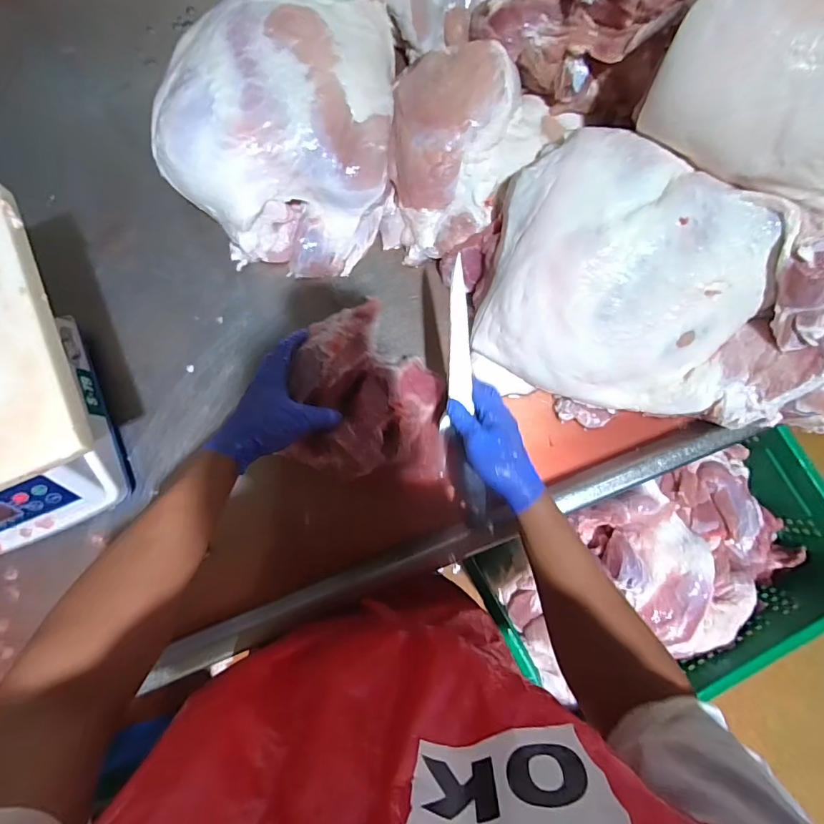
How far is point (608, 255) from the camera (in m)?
0.46
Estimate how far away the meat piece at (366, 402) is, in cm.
55.0
